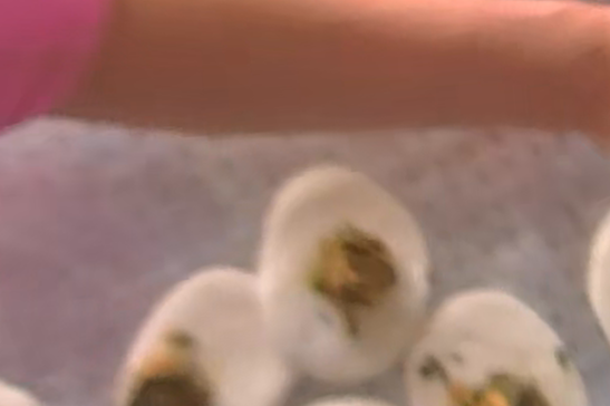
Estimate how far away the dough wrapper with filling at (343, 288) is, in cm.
43.5
